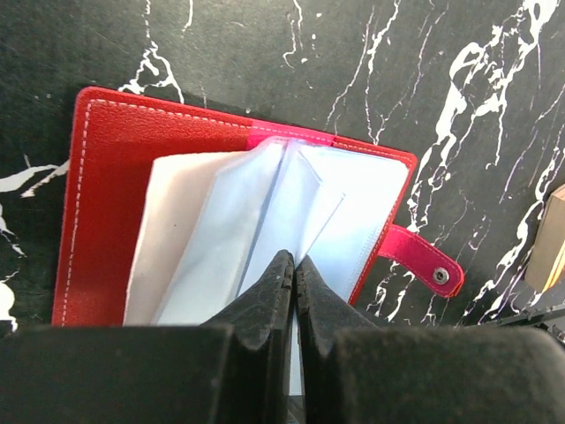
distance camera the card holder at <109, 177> The distance between the lens and the card holder at <109, 177> is 13.4 cm.
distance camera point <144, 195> The distance between the lens and point <144, 195> is 14.2 cm.
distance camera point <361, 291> The distance between the lens and point <361, 291> is 24.3 cm.
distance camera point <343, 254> The distance between the lens and point <343, 254> is 19.6 cm.
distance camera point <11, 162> The distance between the lens and point <11, 162> is 12.3 cm.
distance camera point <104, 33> The distance between the lens and point <104, 33> is 11.7 cm.
